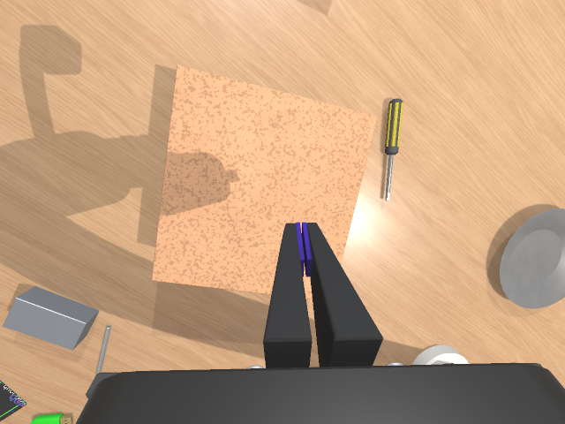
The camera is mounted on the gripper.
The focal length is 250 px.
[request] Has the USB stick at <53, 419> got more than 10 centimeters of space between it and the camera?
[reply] yes
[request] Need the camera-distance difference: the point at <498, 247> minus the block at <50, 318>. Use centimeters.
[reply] 9.2 centimeters
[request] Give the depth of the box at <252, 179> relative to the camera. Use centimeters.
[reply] 22.7 centimeters
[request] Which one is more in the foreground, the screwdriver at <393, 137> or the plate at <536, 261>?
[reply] the screwdriver
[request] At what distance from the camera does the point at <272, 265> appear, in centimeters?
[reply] 24.5 centimeters
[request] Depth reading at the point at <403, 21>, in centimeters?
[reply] 28.8 centimeters
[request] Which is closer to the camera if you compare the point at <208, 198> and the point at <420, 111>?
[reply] the point at <208, 198>
